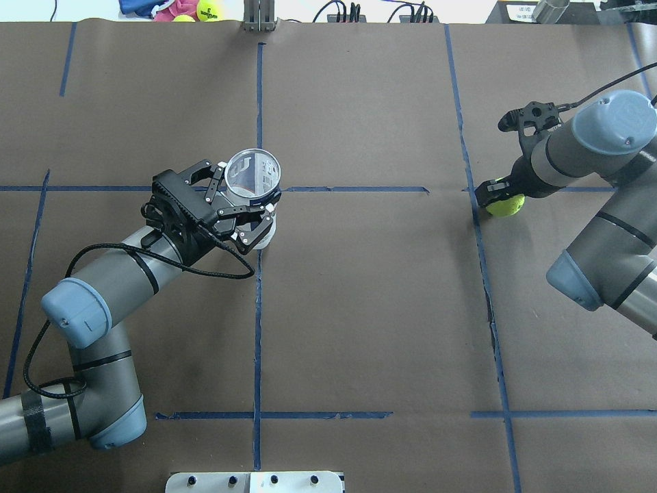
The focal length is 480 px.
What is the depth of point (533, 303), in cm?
82.2
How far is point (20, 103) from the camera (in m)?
0.97
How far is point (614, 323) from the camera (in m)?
0.82
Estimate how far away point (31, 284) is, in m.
0.83
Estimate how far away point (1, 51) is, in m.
1.01
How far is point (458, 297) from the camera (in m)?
0.82
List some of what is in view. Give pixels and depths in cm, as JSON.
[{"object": "aluminium frame post", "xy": [259, 15], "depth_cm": 99.1}, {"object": "yellow tennis ball on desk", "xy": [206, 10], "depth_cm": 112.4}, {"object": "pink and blue cloth pile", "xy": [156, 10], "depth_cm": 115.5}]
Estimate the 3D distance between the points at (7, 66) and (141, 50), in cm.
27.4
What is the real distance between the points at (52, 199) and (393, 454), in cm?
73.6
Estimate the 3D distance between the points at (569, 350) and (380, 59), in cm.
66.2
